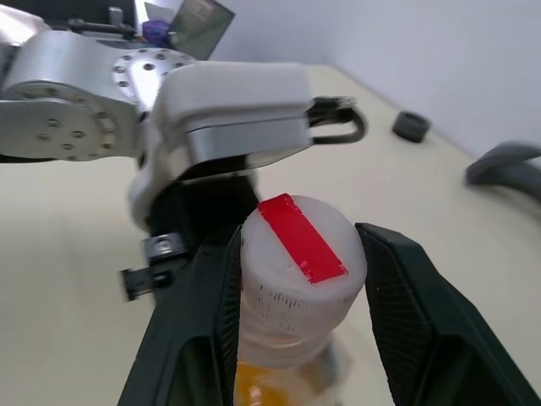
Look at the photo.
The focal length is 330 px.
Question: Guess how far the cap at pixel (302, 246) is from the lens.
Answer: 8.8cm

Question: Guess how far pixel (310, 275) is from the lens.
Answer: 8.2cm

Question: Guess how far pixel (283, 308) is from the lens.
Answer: 8.8cm

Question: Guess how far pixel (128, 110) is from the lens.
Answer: 18.0cm

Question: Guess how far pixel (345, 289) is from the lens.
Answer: 8.1cm

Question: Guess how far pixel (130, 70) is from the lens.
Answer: 18.5cm

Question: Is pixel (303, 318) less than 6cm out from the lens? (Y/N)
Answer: N

